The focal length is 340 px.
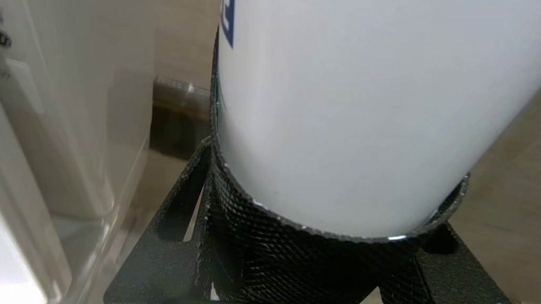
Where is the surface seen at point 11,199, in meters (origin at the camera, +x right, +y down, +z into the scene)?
(-0.147, 0.027, 0.186)

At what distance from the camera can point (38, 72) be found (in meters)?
0.17

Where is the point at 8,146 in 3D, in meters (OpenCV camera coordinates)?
(-0.138, -0.003, 0.172)

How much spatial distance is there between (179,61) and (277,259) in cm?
44.2

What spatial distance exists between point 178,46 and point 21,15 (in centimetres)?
31.0

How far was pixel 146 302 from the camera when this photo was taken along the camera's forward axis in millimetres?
64

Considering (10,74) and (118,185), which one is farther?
(118,185)

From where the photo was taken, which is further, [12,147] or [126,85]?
[126,85]

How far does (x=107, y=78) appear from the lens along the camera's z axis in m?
0.25

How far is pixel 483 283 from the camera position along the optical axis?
0.242 feet

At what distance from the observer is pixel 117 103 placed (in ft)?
0.92

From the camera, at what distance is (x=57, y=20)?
16.9 cm

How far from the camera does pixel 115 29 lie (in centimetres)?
23.9

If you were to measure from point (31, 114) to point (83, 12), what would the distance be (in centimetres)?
6.6

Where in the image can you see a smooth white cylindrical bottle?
(355, 102)

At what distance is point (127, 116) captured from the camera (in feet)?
1.03

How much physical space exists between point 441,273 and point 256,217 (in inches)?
1.70

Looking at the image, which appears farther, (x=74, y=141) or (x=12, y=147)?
(x=74, y=141)
